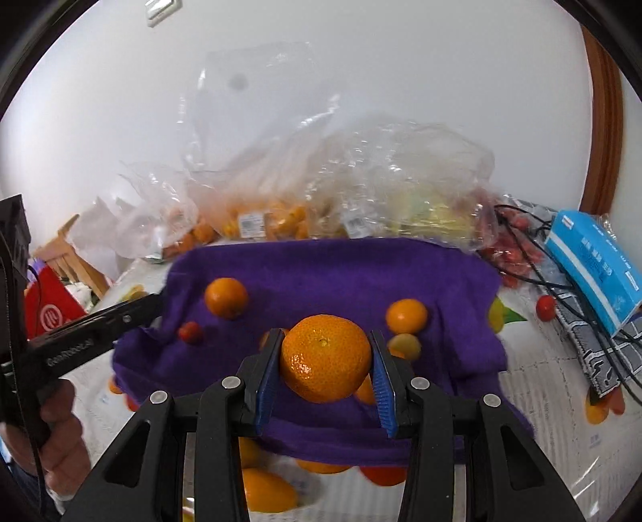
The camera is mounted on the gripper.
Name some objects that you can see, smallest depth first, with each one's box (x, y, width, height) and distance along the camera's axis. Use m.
1. red cherry tomato: [177, 321, 26, 24]; 0.213 m
2. clear plastic bag: [307, 119, 190, 132]; 0.231 m
3. purple cloth: [113, 239, 393, 227]; 0.279 m
4. clear plastic bag: [113, 163, 85, 96]; 0.284 m
5. clear plastic bag: [179, 43, 161, 197]; 0.307 m

